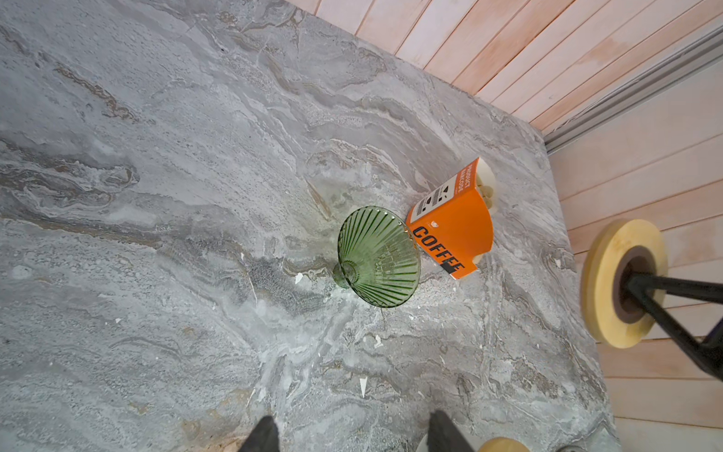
The orange box lettered COFFEE at (x=453, y=229) and point (x=45, y=89) are 0.426 meters apart.
Point (x=157, y=298) lies at a distance from point (x=94, y=242) of about 0.065 meters.
From point (x=471, y=114) to point (x=509, y=344) it is 0.407 meters.
The additional distance from the camera to the orange box lettered COFFEE at (x=453, y=229), beyond point (x=94, y=242), is 0.146 meters.
The range from the camera to point (x=45, y=89) is 0.271 meters.
When point (x=46, y=435) and point (x=471, y=114) are compared by distance to the camera, the closer is point (x=46, y=435).
Point (x=245, y=319) and point (x=46, y=435) sit about 0.150 meters from each other.
Point (x=157, y=298) is at a depth of 0.260 meters.
